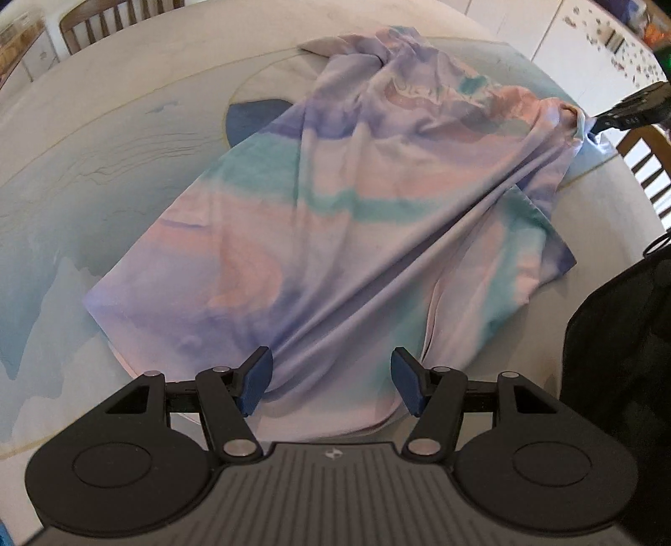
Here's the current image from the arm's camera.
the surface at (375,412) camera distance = 156 mm.
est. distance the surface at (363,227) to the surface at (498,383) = 131 mm.
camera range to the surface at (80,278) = 165 mm.
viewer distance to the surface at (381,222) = 196 mm.
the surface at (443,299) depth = 183 mm.
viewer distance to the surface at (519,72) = 347 mm.
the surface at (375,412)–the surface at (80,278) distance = 210 mm.
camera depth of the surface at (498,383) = 87 mm.
